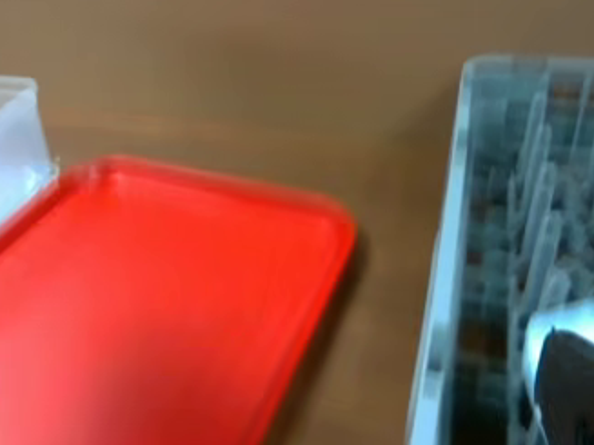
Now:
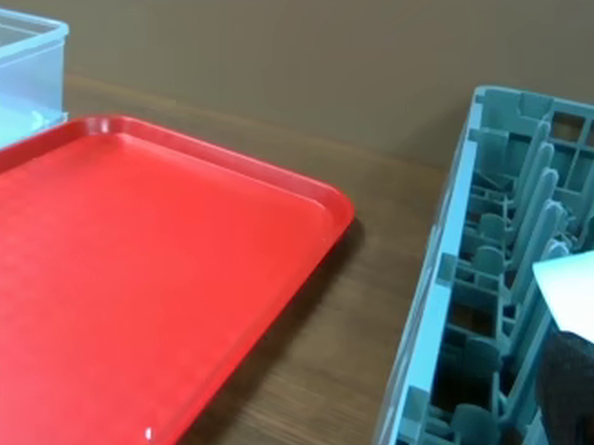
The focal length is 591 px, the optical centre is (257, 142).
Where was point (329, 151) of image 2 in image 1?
[327, 147]
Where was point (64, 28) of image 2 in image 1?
[33, 86]
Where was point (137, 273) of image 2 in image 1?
[148, 345]
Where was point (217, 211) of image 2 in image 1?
[220, 251]
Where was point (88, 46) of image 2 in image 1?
[68, 77]
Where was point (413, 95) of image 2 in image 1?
[401, 77]
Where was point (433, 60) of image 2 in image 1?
[415, 40]
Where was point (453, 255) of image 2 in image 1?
[443, 326]
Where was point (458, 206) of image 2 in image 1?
[448, 251]
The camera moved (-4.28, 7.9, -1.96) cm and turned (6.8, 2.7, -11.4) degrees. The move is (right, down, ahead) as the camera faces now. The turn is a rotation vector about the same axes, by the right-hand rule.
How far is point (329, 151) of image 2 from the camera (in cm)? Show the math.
Same point in image 1: (327, 147)
Lens distortion: small
Corrected for the turn = (327, 147) rotated by (-6.8, -2.7, 11.4) degrees = (290, 228)
Parallax in y = 228 - 151 = 77 px
Pixels from centre = 228 - 142 = 86 px
Depth = (focal length × move down - pixels from centre × move ahead) / parallax = (591 × 7.9 - 86 × (-1.96)) / 77 = (4668.9 - (-168.56)) / 77 = 4837.46 / 77 = 62.8 cm
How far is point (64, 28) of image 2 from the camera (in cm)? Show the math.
Same point in image 1: (33, 86)
Lens distortion: small
Corrected for the turn = (33, 86) rotated by (-6.8, -2.7, 11.4) degrees = (12, 109)
Parallax in y = 109 - 28 = 81 px
Pixels from centre = 109 - 142 = -33 px
Depth = (focal length × move down - pixels from centre × move ahead) / parallax = (591 × 7.9 - (-33) × (-1.96)) / 81 = (4668.9 - 64.68) / 81 = 4604.22 / 81 = 56.8 cm
